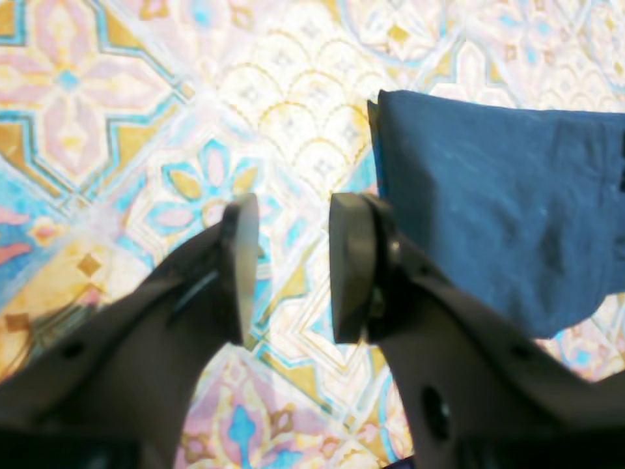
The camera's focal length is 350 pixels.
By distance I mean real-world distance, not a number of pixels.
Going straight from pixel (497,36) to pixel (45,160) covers 0.300m.
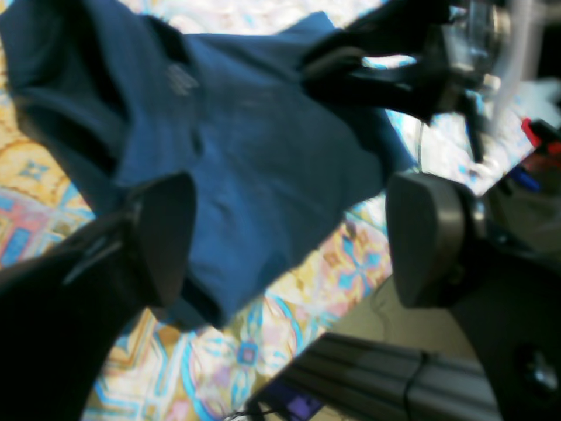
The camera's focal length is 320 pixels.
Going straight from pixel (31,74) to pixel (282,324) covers 0.210m.
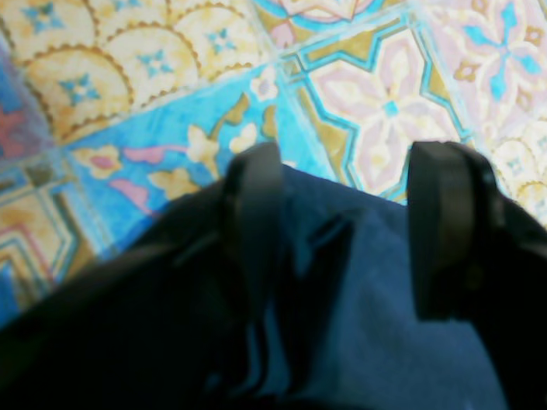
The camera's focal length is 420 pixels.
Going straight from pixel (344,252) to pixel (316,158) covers 0.047m.
